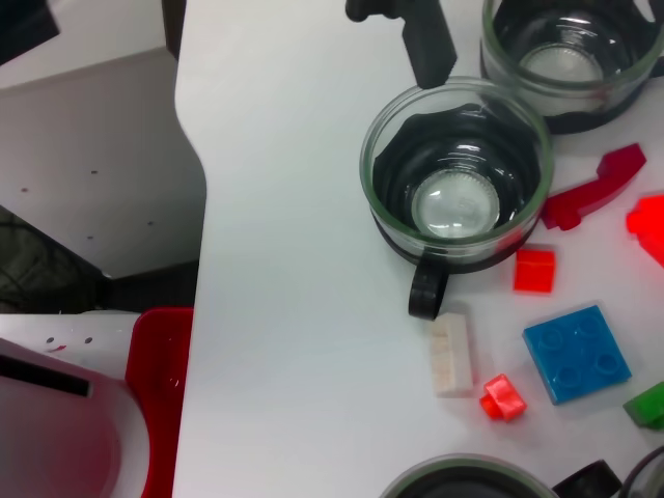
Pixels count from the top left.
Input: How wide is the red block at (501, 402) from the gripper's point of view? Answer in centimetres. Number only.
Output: 1.5
